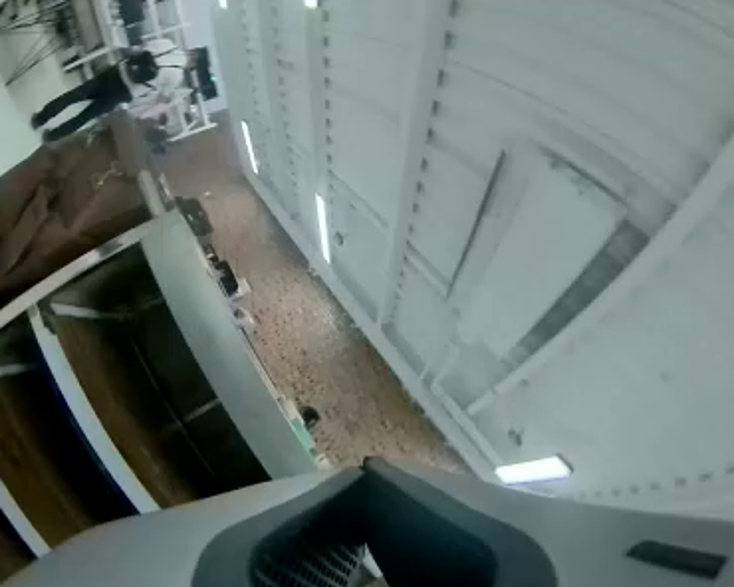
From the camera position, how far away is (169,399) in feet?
2.473

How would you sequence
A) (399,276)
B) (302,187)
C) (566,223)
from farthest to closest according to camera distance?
(302,187) → (399,276) → (566,223)

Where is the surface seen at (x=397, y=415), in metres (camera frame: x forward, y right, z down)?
(3.799, 0.419, 1.633)

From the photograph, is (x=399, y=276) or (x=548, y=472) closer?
(x=548, y=472)

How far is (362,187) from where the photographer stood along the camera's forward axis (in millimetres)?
3541

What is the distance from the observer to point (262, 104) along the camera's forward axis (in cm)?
475.5

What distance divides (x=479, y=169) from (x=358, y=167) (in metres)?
1.731

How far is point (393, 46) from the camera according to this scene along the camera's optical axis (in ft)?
6.843

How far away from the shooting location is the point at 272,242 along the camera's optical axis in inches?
215.91

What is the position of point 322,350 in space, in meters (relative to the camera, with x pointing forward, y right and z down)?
(4.295, -0.654, 0.826)

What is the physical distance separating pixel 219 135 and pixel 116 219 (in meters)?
7.494

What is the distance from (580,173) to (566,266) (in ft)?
1.653

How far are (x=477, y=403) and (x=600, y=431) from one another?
4.430 feet

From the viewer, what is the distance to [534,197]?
145.6 cm

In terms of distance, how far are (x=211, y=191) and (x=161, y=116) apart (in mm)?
2371

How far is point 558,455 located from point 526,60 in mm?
2744

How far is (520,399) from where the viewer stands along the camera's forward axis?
2.726 metres

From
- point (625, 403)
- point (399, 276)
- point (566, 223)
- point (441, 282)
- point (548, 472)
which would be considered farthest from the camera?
point (399, 276)

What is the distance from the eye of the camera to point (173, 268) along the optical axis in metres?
0.440

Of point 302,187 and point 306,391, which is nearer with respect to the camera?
point 306,391

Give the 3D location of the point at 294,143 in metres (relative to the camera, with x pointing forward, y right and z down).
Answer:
(4.582, -1.159, -2.455)

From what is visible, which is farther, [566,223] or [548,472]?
[548,472]

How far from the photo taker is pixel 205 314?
17.80 inches
